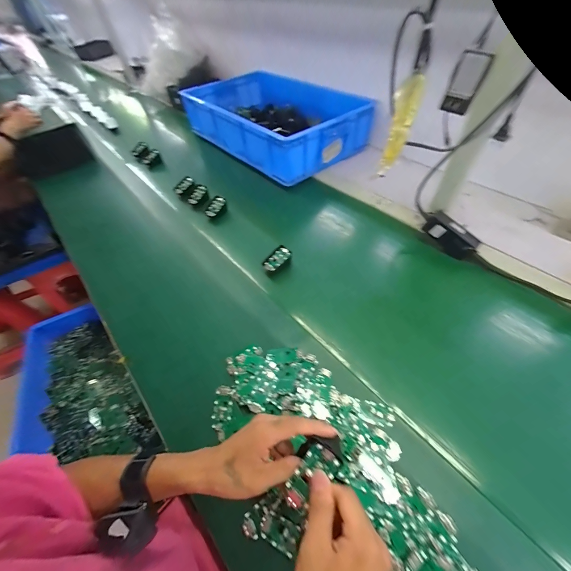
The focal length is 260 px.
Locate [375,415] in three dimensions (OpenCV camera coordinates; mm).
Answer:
(141, 202, 398)

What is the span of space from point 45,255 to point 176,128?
1.042 m

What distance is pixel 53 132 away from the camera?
1059 mm

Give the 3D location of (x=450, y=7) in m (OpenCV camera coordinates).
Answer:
(0.408, -0.688, 0.632)

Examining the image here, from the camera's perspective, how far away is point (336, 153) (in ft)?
2.827

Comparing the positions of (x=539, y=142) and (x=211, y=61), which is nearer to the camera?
(x=539, y=142)

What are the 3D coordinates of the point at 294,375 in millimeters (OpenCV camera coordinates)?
(16, 153, 434)

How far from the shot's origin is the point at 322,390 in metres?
0.417

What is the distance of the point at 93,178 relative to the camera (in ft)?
3.479

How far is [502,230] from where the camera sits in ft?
2.315

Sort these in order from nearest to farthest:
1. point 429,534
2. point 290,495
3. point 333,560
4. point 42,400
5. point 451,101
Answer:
point 333,560 < point 290,495 < point 429,534 < point 451,101 < point 42,400

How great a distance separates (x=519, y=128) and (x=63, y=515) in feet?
3.095

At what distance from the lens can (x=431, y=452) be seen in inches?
14.83

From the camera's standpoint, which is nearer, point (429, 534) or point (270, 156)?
point (429, 534)

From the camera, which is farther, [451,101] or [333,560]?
[451,101]

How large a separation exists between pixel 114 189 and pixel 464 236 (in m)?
1.277

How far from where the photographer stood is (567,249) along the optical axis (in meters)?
0.621

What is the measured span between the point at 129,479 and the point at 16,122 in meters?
1.748

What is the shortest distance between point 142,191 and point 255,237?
0.708 m

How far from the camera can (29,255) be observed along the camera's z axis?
0.991 m

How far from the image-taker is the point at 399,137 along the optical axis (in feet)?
0.690

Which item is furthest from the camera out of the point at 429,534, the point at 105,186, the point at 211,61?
the point at 211,61

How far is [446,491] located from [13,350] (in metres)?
1.748
